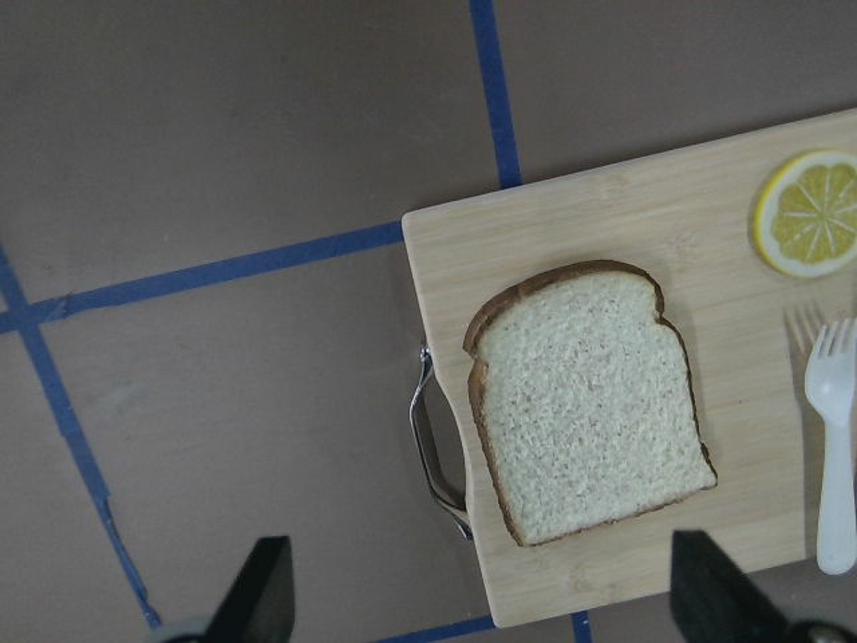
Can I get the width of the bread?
about 10.4 centimeters
